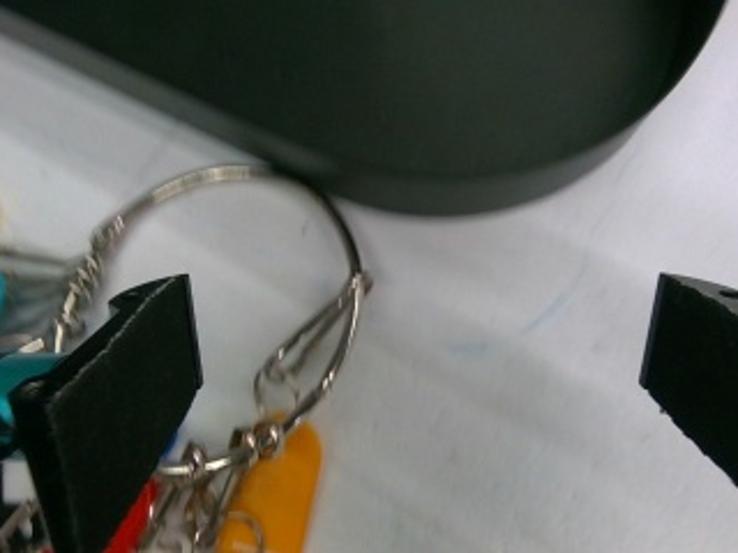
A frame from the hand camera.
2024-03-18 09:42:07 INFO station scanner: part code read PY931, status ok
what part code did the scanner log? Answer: PY931
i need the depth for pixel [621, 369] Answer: 137 millimeters.
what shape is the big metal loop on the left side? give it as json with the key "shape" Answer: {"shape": "ring"}
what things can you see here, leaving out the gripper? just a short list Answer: metal ring with clips, colored tags, dark tray-like object, white surface
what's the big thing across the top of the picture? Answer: a dark tray-like object with a raised rim
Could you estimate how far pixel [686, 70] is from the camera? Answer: 131 millimeters.
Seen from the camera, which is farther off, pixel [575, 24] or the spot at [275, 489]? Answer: Pixel [575, 24].
